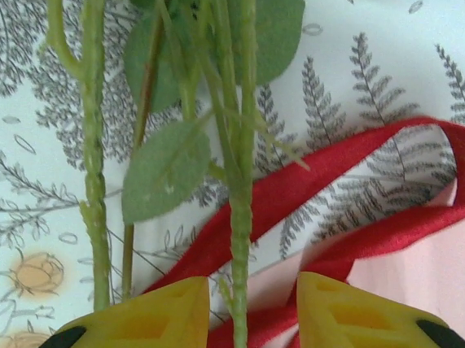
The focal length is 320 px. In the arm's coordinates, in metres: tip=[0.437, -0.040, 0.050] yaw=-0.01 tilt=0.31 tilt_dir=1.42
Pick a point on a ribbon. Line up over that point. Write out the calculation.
Ribbon: at (278, 195)
Where the gripper would land: (247, 261)
Error right in the image ≈ 0.013 m
Error up in the image ≈ 0.022 m
Image right, in the arm's axes = (cos(yaw), sin(yaw)) = (cos(-0.01), sin(-0.01)) = (1.000, -0.010)
Image up, in the arm's axes = (-sin(yaw), cos(yaw)) = (0.010, 1.000)
Move = error right × image right + error up × image up = 0.013 × (1.000, -0.010) + 0.022 × (0.010, 1.000) = (0.013, 0.022) m
Target = tip + move = (0.437, -0.040) + (0.013, 0.022) = (0.450, -0.018) m
Length of the move = √(0.013² + 0.022²) = 0.026 m
Lined up already (within 0.02 m)? 0.026 ≥ 0.02, so no
